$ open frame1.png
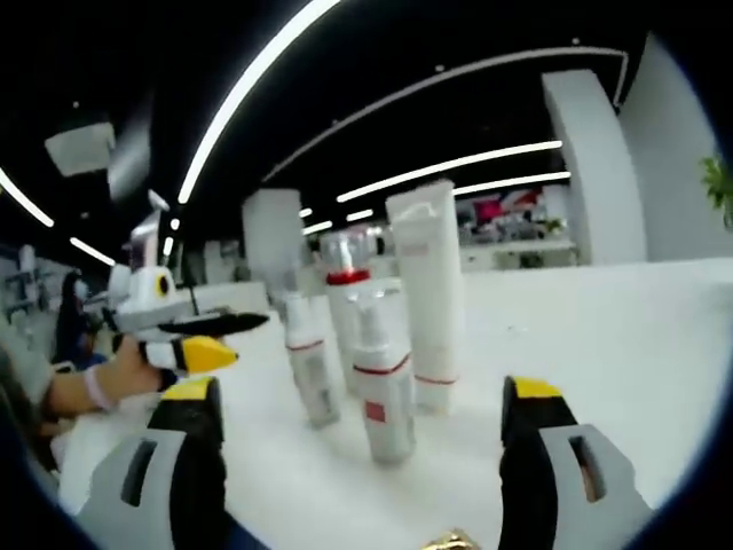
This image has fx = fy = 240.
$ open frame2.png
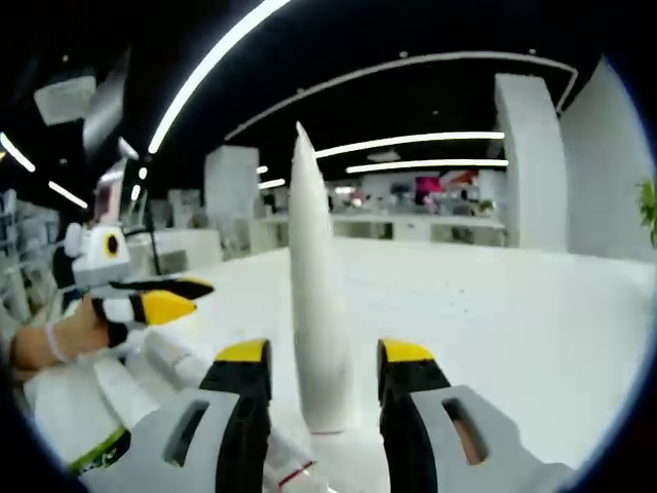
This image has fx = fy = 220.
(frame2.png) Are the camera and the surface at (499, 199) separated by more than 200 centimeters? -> yes
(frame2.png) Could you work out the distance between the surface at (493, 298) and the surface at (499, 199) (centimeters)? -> Somewhere around 460.4 centimeters.
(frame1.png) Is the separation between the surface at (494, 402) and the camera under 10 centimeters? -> no
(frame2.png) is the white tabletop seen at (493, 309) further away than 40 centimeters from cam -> no
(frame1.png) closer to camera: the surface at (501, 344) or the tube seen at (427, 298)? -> Pretty sure it's the tube seen at (427, 298).
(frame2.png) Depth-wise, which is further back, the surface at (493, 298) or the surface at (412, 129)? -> The surface at (412, 129) is more distant.
